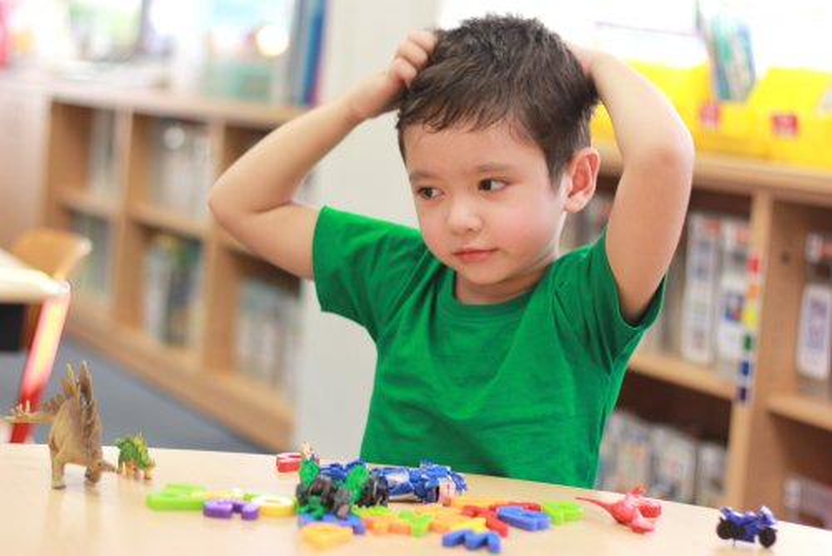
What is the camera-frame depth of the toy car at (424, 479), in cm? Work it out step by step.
Edge pixels: (371, 473), (462, 474)
Actual span across the view ≈ 6.0 cm
Apparent span = sqrt((462 - 371)^2 + (474 - 473)^2) = 91 px
Focal length ≈ 2160 px
Distance = focal length * actual span / apparent span = 2160 * 6.0 / 91 = 142.4 cm
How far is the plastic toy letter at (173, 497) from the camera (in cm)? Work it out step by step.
Edge pixels: (146, 497), (207, 497)
Actual span across the view ≈ 3.9 cm
Apparent span = 207 - 146 = 61 px
Distance = focal length * actual span / apparent span = 2160 * 3.9 / 61 = 138.1 cm
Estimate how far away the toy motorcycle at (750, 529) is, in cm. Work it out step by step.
Edge pixels: (719, 518), (777, 529)
Actual span across the view ≈ 3.8 cm
Apparent span = sqrt((777 - 719)^2 + (529 - 518)^2) = 59 px
Distance = focal length * actual span / apparent span = 2160 * 3.8 / 59 = 139.1 cm
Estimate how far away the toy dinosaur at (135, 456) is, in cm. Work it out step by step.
Edge pixels: (136, 432), (136, 478)
Actual span across the view ≈ 3.0 cm
Apparent span = 478 - 432 = 46 px
Distance = focal length * actual span / apparent span = 2160 * 3.0 / 46 = 140.9 cm
